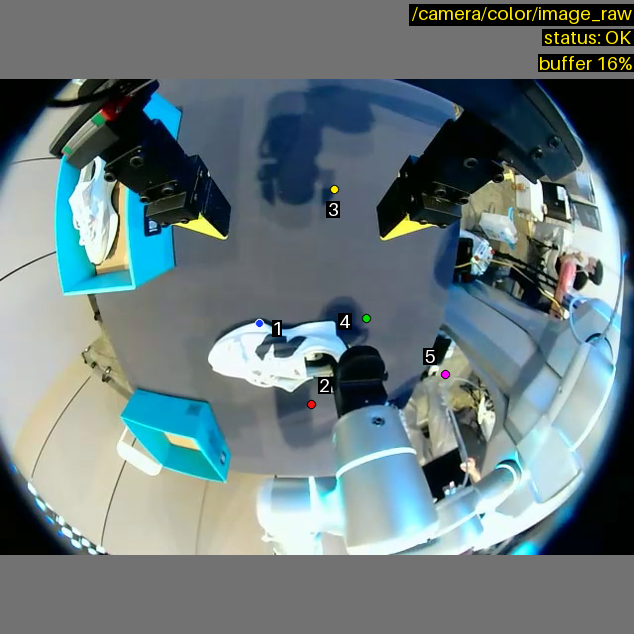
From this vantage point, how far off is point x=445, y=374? 164 cm
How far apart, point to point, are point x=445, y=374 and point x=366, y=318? 184 cm
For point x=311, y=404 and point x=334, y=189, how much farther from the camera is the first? 22 cm
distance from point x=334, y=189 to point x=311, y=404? 54 cm
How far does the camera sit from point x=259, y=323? 43 cm
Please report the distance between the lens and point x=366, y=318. 45 cm
